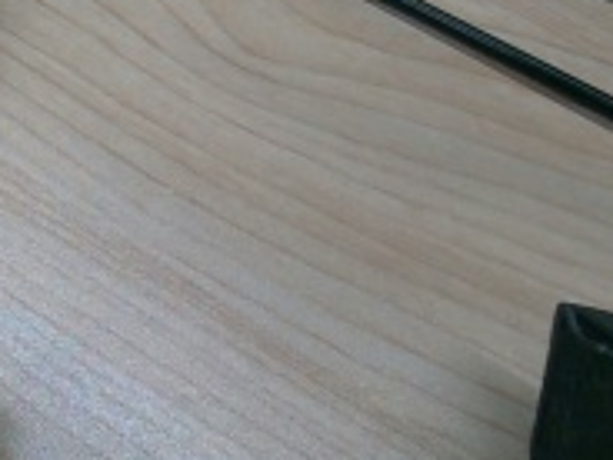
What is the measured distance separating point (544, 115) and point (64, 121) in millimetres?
86

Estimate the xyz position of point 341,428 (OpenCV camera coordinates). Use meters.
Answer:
(0.005, 0.028, 0.103)

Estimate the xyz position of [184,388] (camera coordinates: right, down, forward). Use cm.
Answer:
(-1.8, 2.3, 10.3)

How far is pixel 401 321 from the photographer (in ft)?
0.373

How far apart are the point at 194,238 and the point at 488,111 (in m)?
0.060

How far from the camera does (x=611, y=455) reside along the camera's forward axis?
3.07 inches

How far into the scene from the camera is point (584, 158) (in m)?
0.137

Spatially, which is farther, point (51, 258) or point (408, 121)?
point (408, 121)

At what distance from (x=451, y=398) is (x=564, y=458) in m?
0.024

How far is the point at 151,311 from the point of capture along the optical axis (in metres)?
0.109

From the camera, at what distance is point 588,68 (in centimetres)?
14.9

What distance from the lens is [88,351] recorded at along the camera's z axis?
0.103 metres

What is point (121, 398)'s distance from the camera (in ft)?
0.329

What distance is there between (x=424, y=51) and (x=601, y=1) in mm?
39

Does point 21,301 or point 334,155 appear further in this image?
point 334,155

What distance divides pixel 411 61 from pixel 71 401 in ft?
0.295

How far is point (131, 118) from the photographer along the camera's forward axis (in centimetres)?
12.9

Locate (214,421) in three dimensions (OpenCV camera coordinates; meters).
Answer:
(-0.013, 0.027, 0.100)

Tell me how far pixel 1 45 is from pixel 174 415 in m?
0.082

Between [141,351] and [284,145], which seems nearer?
[141,351]

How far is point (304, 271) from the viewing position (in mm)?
116
